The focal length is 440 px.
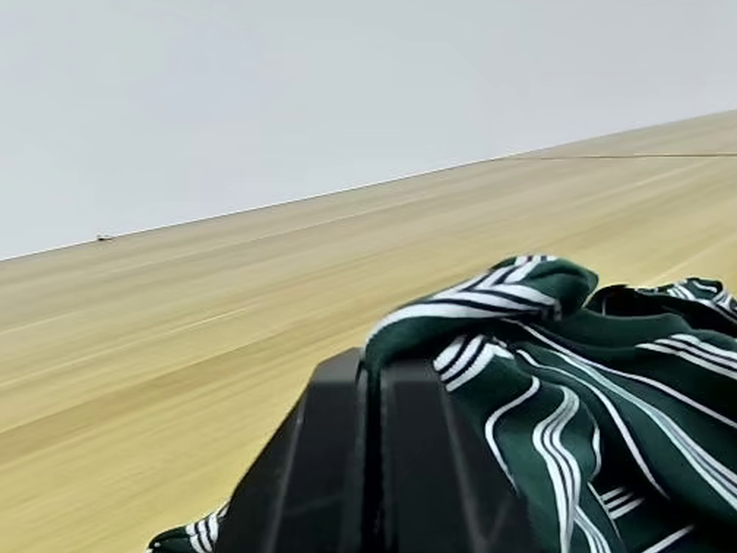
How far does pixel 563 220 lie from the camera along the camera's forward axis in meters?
0.521

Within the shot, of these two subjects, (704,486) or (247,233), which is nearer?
(704,486)

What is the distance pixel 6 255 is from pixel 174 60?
0.354 metres

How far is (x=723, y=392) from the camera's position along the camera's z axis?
143mm

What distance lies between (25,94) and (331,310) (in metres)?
0.529

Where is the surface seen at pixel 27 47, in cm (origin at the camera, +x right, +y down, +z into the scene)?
(-42.1, -28.1, 56.3)

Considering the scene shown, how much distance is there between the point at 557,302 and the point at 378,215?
20.69 inches

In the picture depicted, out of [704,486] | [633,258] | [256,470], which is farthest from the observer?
[633,258]

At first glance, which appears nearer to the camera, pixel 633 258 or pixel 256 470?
pixel 256 470

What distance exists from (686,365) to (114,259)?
577 millimetres

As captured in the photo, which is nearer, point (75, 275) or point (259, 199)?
point (75, 275)

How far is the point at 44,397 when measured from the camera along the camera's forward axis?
26.2 cm

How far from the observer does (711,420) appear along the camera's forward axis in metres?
0.143

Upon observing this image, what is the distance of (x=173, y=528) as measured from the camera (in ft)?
0.520

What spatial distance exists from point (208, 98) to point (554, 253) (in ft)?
1.804

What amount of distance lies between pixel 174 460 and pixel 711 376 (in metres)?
0.216

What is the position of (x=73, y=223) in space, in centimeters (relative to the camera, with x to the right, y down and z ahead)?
(-42.0, -7.5, 63.4)

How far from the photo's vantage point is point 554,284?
111mm

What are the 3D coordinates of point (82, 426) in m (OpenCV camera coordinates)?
(-0.154, 0.081, 0.231)

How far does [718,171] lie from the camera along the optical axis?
0.639 meters

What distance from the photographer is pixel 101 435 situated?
0.221 meters

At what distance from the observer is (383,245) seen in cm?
50.3

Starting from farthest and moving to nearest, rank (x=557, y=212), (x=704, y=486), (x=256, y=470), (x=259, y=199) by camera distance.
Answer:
1. (x=259, y=199)
2. (x=557, y=212)
3. (x=704, y=486)
4. (x=256, y=470)
